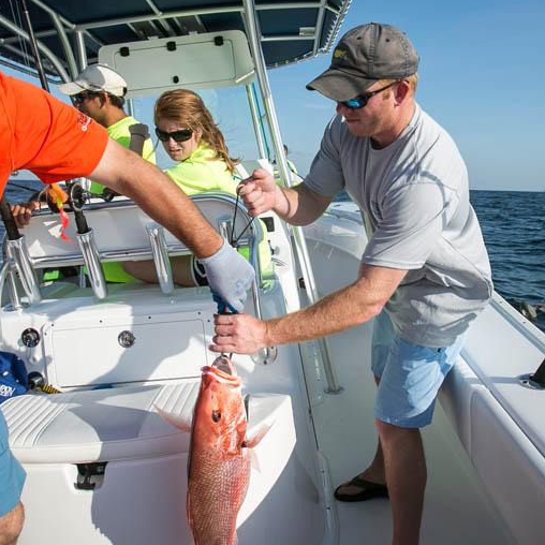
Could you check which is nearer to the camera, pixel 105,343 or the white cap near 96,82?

Pretty sure it's pixel 105,343.

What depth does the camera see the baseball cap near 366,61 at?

Maybe 40.6 inches.

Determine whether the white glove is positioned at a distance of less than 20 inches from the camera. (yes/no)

no

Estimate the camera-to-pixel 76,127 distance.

Estimated at 40.3 inches.

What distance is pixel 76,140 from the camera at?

Roughly 39.8 inches.

